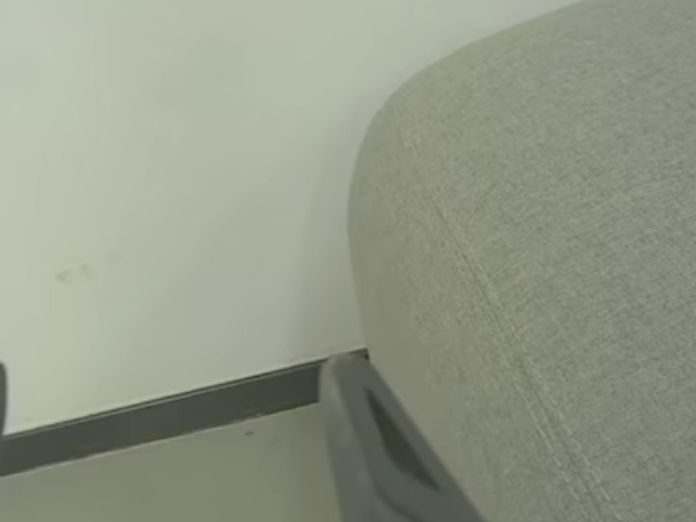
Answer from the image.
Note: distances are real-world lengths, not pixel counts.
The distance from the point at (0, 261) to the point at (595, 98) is 18.4 in.
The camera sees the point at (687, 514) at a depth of 9.3 in.
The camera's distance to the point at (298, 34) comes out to 22.7 in.
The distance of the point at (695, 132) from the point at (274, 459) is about 18.7 in.
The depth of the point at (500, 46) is 19.6 in.
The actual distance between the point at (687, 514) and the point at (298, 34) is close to 16.9 in.
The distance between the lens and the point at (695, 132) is 13.9 in.
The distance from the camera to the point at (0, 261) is 24.9 in.
